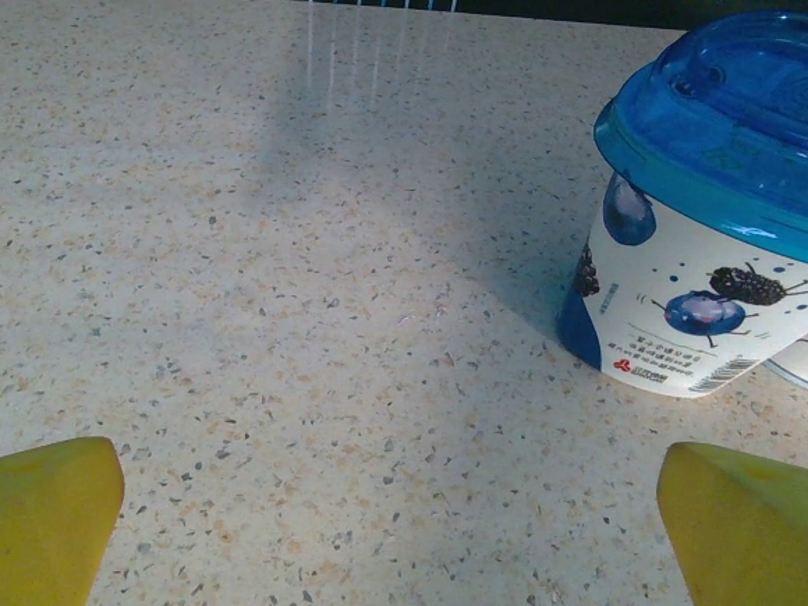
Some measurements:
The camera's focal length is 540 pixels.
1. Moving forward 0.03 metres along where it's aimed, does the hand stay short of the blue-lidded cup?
yes
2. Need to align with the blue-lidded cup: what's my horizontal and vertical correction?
0.079 metres right / 0.025 metres up
